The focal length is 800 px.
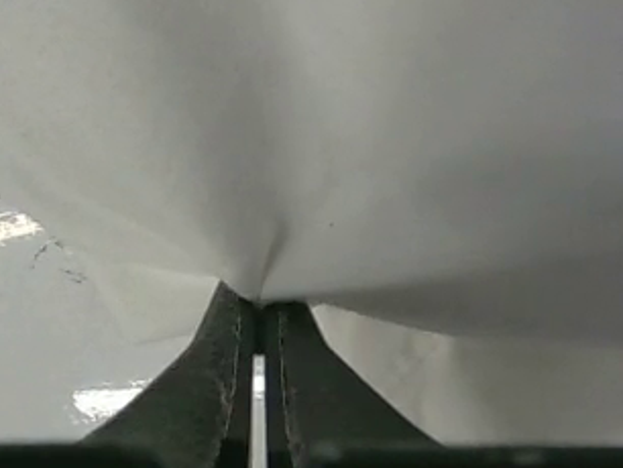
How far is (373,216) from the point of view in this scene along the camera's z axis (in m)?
0.15

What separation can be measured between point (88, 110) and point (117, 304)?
60 mm

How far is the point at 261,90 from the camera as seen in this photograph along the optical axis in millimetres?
148

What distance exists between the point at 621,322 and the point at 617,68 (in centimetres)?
4.9

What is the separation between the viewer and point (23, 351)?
0.23 meters

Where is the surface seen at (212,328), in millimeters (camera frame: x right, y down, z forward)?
(-14, 14, 116)

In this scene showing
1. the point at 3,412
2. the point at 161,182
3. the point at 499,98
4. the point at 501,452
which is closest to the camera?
the point at 501,452

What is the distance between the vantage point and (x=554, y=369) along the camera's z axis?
16.0cm

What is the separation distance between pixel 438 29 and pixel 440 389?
0.253 ft

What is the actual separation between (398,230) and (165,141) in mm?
49

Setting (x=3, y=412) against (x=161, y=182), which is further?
(x=3, y=412)

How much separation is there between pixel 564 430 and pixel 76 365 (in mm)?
129

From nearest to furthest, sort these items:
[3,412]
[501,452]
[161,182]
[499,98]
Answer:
[501,452] → [499,98] → [161,182] → [3,412]

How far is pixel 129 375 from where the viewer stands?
21.3cm

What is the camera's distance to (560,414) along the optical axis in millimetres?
163

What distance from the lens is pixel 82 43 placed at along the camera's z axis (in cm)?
15.1

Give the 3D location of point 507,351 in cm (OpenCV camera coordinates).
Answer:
(3.9, 2.3, 16.2)

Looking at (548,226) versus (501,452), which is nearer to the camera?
(501,452)

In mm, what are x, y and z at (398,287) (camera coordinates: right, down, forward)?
(17, 10, 156)

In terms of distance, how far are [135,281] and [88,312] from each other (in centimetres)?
2.4

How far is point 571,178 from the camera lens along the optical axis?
13.9 cm

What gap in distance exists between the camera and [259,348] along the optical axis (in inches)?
4.50
